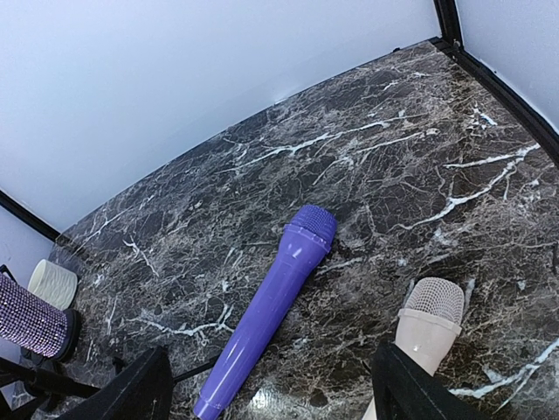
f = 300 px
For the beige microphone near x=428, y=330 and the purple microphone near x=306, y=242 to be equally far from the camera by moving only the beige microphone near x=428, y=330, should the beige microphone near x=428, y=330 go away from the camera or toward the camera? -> away from the camera
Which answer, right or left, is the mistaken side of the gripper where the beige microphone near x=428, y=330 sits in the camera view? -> left
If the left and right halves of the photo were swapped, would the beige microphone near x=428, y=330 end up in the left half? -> yes
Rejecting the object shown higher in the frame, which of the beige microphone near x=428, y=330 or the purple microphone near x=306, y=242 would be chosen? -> the beige microphone
